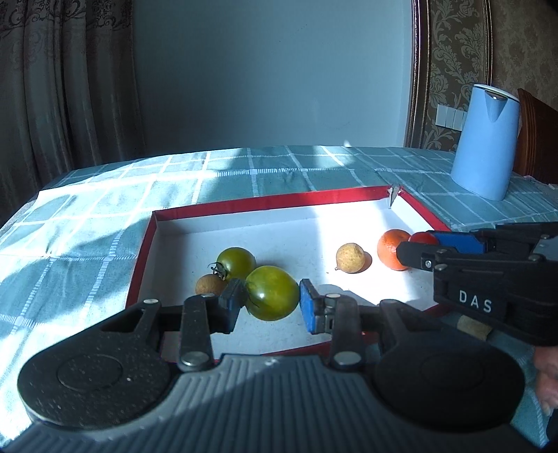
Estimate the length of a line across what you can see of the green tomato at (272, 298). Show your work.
Real size ≈ 3.1 cm
Edge pixels: (272, 266), (272, 320)
Apparent size = 320 - 266 = 54 px
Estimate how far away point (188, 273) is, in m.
0.238
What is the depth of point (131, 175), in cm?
46.1
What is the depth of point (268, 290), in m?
0.136
